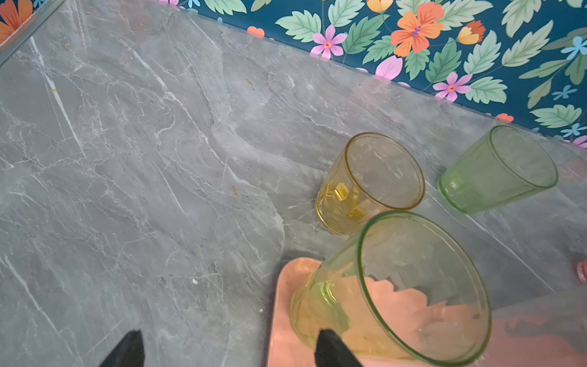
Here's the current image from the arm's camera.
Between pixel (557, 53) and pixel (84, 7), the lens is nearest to pixel (84, 7).
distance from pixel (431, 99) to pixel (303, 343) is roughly 47 cm
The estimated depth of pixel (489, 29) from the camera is 53 cm.
